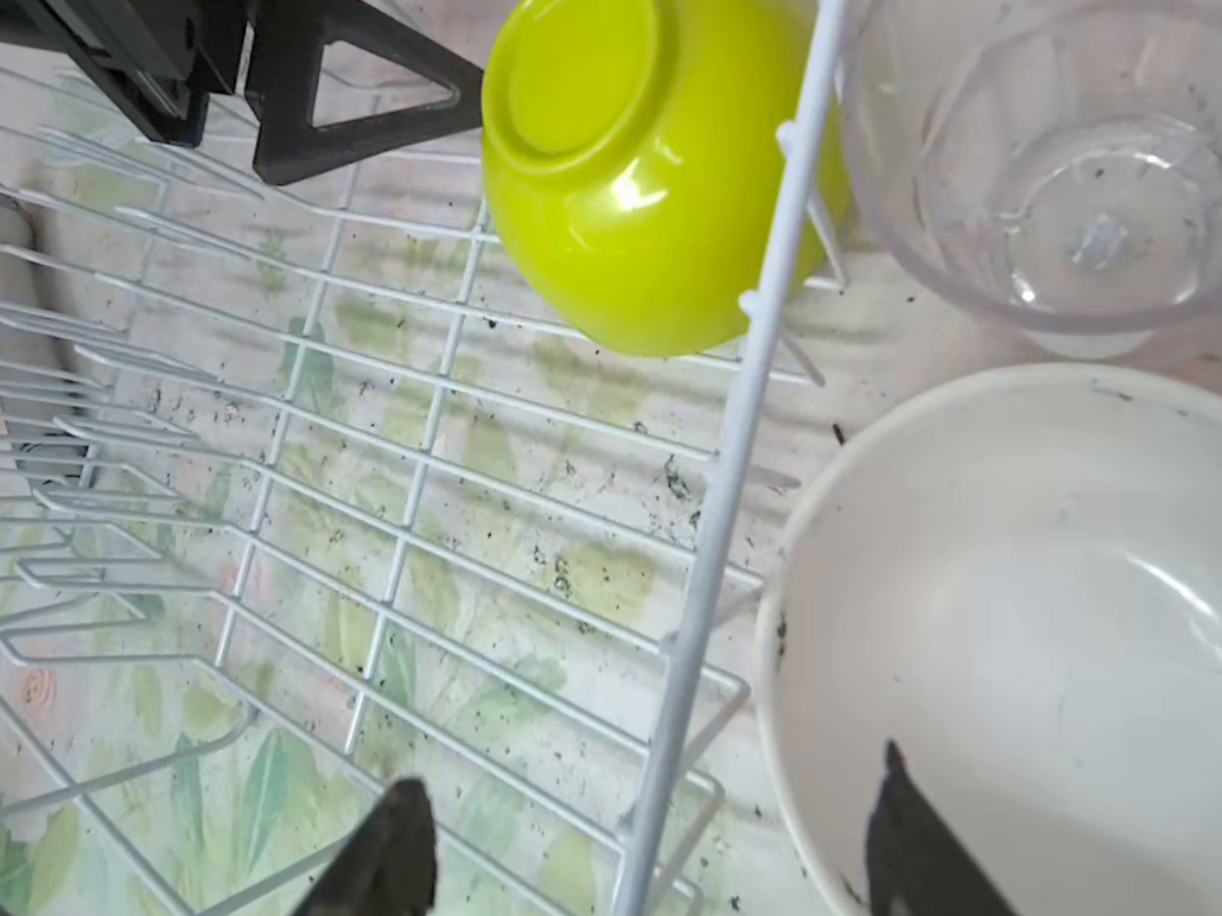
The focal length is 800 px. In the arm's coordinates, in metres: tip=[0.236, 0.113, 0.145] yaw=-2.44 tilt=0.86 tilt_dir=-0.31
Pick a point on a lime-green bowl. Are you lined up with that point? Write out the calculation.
Lime-green bowl: at (641, 90)
Going straight down, the gripper lands at: (882, 697)
Gap right in the picture ~ -0.031 m
Gap up in the picture ~ 0.127 m
Picture right, in the arm's axes = (cos(yaw), sin(yaw)) = (cos(-2.44), sin(-2.44)) = (-0.764, -0.645)
Picture up, in the arm's axes = (-sin(yaw), cos(yaw)) = (0.645, -0.764)
Move = gap right * picture right + gap up * picture up = -0.031 * (-0.764, -0.645) + 0.127 * (0.645, -0.764) = (0.106, -0.077) m
Goal = tip + move = (0.236, 0.113) + (0.106, -0.077) = (0.342, 0.036) m
Distance to move = sqrt(0.106**2 + (-0.077)**2) = 0.131 m
Lined up (within 0.02 m)? 0.131 >= 0.02, so no
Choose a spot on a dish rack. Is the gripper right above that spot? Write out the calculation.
Dish rack: at (183, 549)
Going straight down, the gripper lands at: (882, 697)
Gap right in the picture ~ -0.337 m
Gap up in the picture ~ 0.037 m
Picture right, in the arm's axes = (cos(yaw), sin(yaw)) = (cos(-2.44), sin(-2.44)) = (-0.764, -0.645)
Picture up, in the arm's axes = (-sin(yaw), cos(yaw)) = (0.645, -0.764)
Move = gap right * picture right + gap up * picture up = -0.337 * (-0.764, -0.645) + 0.037 * (0.645, -0.764) = (0.281, 0.189) m
Goal = tip + move = (0.236, 0.113) + (0.281, 0.189) = (0.517, 0.302) m
Distance to move = sqrt(0.281**2 + 0.189**2) = 0.339 m
Lined up (within 0.02 m)? 0.339 >= 0.02, so no
